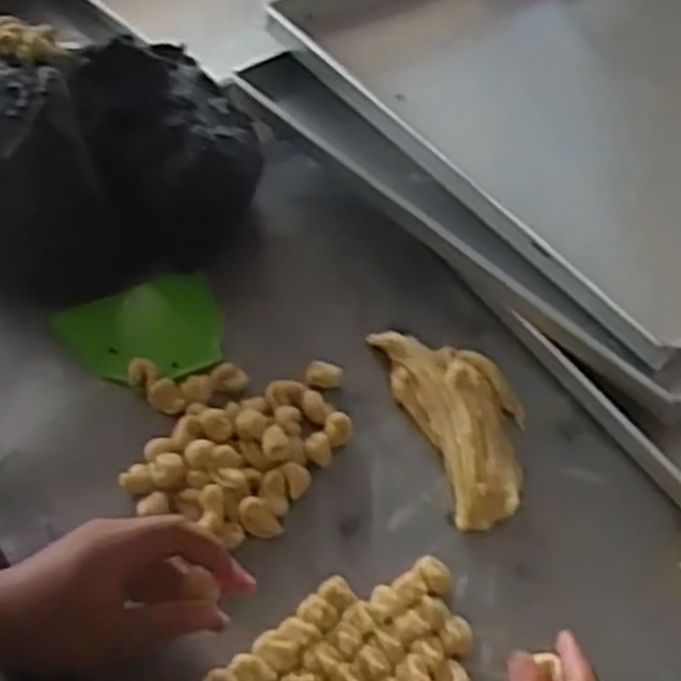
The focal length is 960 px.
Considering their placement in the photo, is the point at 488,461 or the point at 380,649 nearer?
the point at 380,649

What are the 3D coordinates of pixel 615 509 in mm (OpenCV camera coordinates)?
(187, 115, 673)

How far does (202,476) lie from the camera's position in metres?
0.633

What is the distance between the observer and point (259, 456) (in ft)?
2.125

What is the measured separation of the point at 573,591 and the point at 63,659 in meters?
0.319

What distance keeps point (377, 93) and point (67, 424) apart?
0.413 m

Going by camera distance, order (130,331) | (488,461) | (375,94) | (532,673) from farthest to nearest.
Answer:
(375,94), (130,331), (488,461), (532,673)

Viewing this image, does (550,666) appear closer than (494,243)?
Yes

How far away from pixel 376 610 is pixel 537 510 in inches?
5.61

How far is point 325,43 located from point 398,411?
0.376 meters

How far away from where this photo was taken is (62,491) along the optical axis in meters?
0.629

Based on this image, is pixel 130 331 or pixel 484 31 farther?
pixel 484 31

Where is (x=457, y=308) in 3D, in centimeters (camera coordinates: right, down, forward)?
(9.2, -2.6, 76.9)

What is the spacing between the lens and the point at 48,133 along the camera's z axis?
2.310 feet

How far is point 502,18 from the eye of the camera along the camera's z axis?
0.943 m

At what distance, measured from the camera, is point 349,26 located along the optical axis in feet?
2.990

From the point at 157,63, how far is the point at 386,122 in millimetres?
201

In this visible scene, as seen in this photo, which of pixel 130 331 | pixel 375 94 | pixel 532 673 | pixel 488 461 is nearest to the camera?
pixel 532 673

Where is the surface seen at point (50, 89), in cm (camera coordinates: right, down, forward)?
(-21.7, -18.8, 70.6)

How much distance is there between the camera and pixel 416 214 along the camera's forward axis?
784mm

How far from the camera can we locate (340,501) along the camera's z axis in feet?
2.156

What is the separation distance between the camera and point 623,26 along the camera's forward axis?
0.952 metres

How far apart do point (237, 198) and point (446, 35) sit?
30.8 cm
